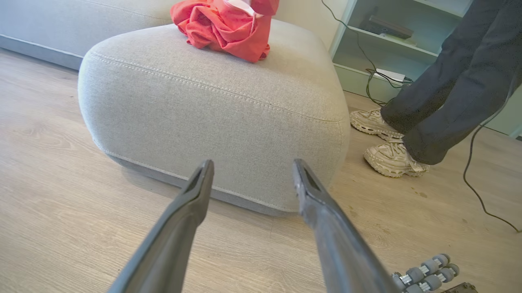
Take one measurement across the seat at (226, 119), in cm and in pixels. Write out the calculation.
True size ≈ 55.1 cm
Edges: (86, 125), (348, 114)
Size in the image = √((348 − 86)² + (125 − 114)²) = 262 px
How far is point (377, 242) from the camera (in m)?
0.552
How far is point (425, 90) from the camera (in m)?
0.786
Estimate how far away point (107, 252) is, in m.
0.406
